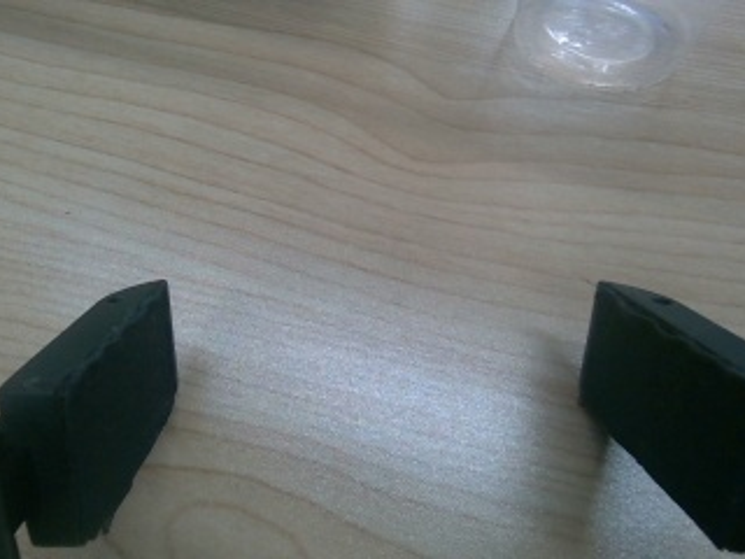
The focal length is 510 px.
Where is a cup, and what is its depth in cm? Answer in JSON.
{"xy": [604, 43], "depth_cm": 15.0}
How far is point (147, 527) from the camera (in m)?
0.090
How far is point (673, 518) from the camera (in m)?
0.090
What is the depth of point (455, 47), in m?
0.150
